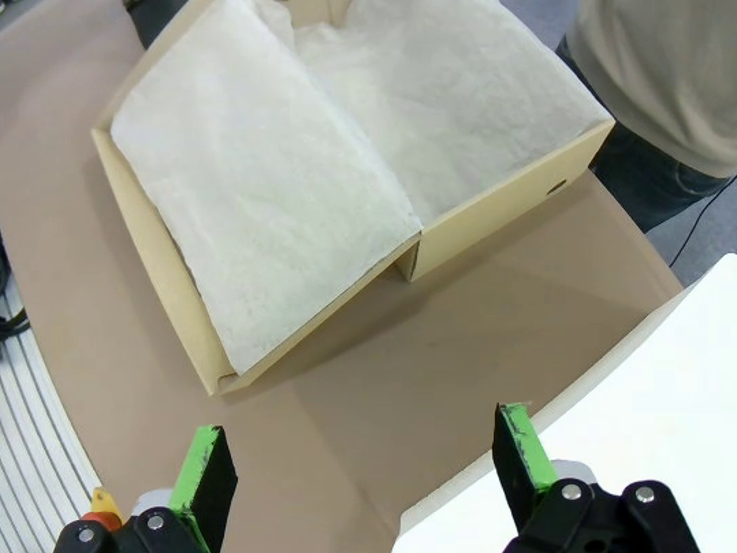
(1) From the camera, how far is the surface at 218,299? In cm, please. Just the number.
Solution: 44.2
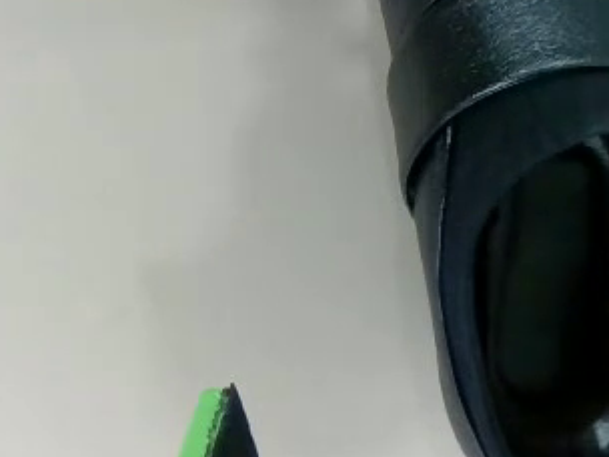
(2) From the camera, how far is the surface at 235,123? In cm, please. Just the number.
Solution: 22.1
